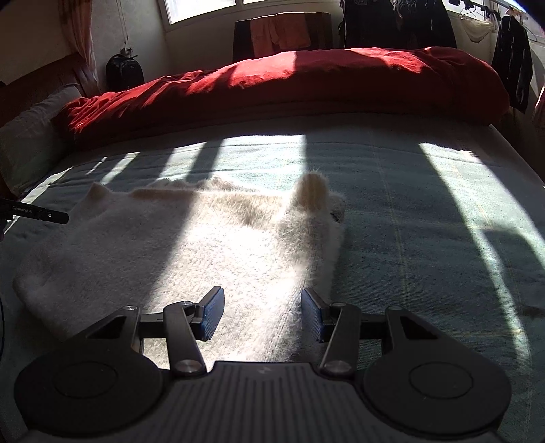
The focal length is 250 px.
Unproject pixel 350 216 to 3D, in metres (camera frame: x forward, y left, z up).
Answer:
(0.297, -0.106, 0.022)

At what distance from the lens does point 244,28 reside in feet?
4.171

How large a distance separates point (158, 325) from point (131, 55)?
229.8 cm

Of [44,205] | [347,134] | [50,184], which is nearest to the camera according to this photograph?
[347,134]

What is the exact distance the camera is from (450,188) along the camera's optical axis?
1.011 ft

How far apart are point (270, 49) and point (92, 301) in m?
1.674

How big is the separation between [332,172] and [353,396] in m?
0.365

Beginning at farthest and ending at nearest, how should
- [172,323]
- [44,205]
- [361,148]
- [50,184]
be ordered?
[50,184] > [44,205] > [361,148] > [172,323]

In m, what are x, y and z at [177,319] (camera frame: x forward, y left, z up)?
(0.085, 0.031, -0.030)

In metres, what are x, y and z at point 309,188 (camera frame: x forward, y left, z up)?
(0.237, -0.045, 0.044)

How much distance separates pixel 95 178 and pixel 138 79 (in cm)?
142.0

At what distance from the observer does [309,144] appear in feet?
1.499

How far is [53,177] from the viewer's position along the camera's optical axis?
0.742 m

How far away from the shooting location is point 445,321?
17.8cm

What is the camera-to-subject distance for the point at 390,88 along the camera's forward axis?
19.63 inches

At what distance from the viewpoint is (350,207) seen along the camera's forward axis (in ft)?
1.014

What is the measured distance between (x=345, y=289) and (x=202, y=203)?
7.39 inches

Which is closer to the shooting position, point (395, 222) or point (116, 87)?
point (395, 222)

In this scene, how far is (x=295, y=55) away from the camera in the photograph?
71.4 cm

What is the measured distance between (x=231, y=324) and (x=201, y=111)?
25.21 inches

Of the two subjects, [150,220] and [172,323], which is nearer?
[172,323]

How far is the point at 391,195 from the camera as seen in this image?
313 mm

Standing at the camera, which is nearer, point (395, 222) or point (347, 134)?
point (395, 222)
